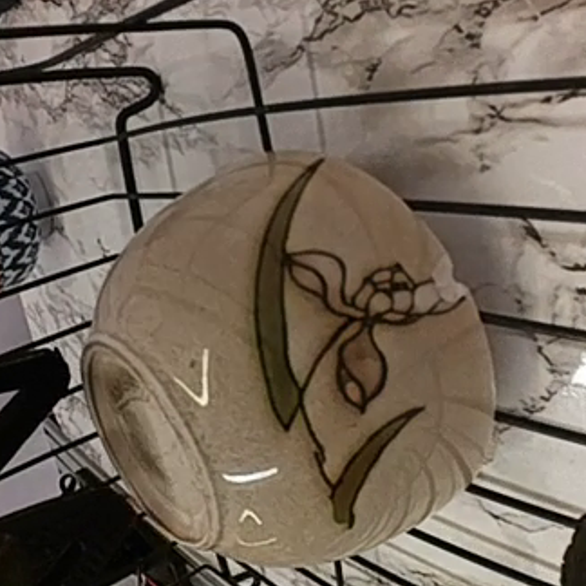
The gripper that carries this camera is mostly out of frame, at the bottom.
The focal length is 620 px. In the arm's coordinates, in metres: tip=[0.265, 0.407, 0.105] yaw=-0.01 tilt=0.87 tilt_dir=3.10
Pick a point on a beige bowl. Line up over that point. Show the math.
Beige bowl: at (288, 371)
Spot straight below the gripper: (568, 361)
Gap right in the image ≈ -0.027 m
Gap up in the image ≈ 0.018 m
Image right, in the arm's axes = (cos(yaw), sin(yaw)) = (cos(-0.01), sin(-0.01)) = (1.000, -0.010)
Image up, in the arm's axes = (-sin(yaw), cos(yaw)) = (0.010, 1.000)
Move = gap right · image right + gap up · image up = -0.027 · (1.000, -0.010) + 0.018 · (0.010, 1.000) = (-0.027, 0.018) m
New position = tip + move = (0.265, 0.407) + (-0.027, 0.018) = (0.238, 0.425) m
Distance to move = √((-0.027)² + 0.018²) = 0.032 m
Lined up to begin with (within 0.02 m)? 0.032 ≥ 0.02, so no
